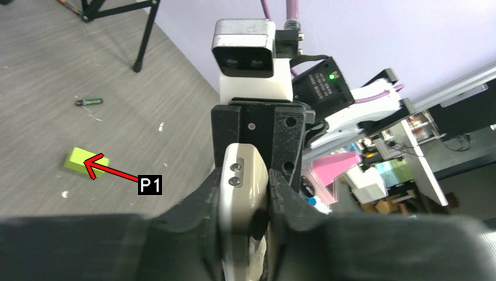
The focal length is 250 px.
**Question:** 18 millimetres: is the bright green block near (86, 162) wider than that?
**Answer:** yes

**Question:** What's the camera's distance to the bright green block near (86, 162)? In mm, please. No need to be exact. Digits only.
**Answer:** 367

